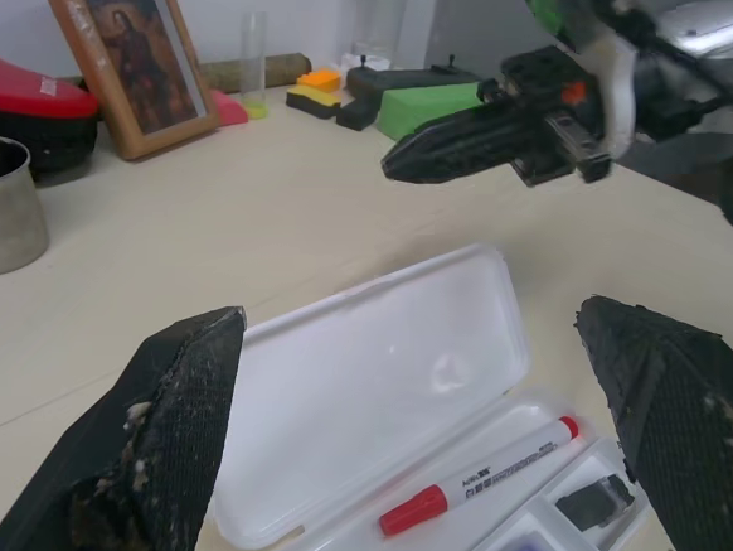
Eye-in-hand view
How far does the camera sit from the spot at pixel x=596, y=92?
A) 65 cm
B) 39 cm
C) 107 cm
D) 24 cm
D
Report the point-to-point distance between the spot at pixel x=382, y=266 and the spot at pixel x=443, y=276.
A) 13 cm
B) 3 cm
C) 8 cm
D) 4 cm
A
Depth order question: does the spot at pixel x=588, y=138 come after the spot at pixel x=438, y=38 going away from the camera?
A) Yes
B) No
B
Distance, the spot at pixel x=548, y=491 to the spot at pixel x=382, y=0?
A) 76 cm
B) 39 cm
A
From the camera, how far is the spot at pixel x=382, y=0?
A) 331 cm
B) 161 cm
C) 79 cm
C
How far into the scene is the spot at pixel x=382, y=266, counting from the camera?
A) 76 cm
B) 43 cm
C) 24 cm
B
What distance separates the spot at pixel x=596, y=92 from the spot at pixel x=438, y=38?
A) 119 cm
B) 55 cm
C) 38 cm
D) 81 cm
D
